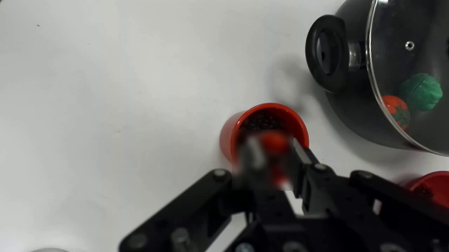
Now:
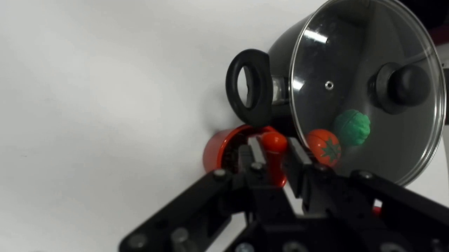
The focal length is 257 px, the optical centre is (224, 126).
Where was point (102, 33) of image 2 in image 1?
[173, 15]
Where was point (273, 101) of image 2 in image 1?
[349, 66]
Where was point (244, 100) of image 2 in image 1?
[307, 71]
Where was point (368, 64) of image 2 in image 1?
[440, 23]
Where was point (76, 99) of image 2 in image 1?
[156, 79]
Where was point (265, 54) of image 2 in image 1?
[340, 19]
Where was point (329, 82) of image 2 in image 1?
[409, 42]
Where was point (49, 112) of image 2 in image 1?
[135, 92]
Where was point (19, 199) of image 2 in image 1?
[117, 170]
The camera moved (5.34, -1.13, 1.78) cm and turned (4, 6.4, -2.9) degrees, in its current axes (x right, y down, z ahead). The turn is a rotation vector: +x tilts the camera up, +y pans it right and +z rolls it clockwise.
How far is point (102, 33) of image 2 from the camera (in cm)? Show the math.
Same point in image 1: (173, 15)
Lens distortion: small
With the camera's turn undone = (173, 15) rotated by (-4, -6.4, 2.9) degrees = (150, 30)
Disparity in x = 150 − 102 = 48 px
Pixels from centre = 150 − 224 = -74 px
Depth = (focal length × move right − pixels from centre × move ahead) / disparity = (257 × 5.34 − (-74) × 1.78) / 48 = (1372.38 − (-131.72)) / 48 = 1504.1 / 48 = 31.3 cm
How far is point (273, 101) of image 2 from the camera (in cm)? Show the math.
Same point in image 1: (349, 66)
Lens distortion: small
With the camera's turn undone = (349, 66) rotated by (-4, -6.4, 2.9) degrees = (316, 92)
Disparity in x = 316 − 273 = 43 px
Pixels from centre = 316 − 224 = 92 px
Depth = (focal length × move right − pixels from centre × move ahead) / disparity = (257 × 5.34 − 92 × 1.78) / 43 = (1372.38 − 163.76) / 43 = 1208.62 / 43 = 28.1 cm
